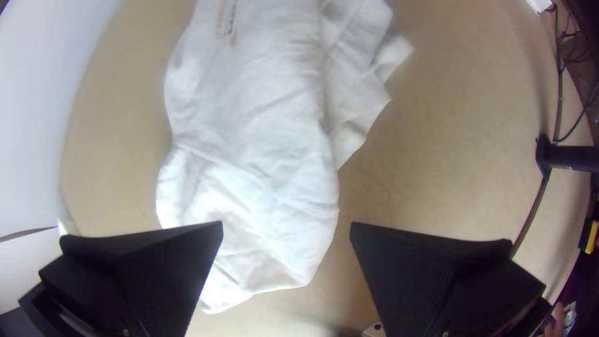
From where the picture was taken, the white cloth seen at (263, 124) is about 14.2 cm away.
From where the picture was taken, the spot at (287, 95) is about 13.7 cm away.
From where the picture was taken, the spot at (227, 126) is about 14.7 cm away.
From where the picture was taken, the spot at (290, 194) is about 14.3 cm away.
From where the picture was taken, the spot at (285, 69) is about 13.6 cm away.
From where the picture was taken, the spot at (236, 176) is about 14.7 cm away.
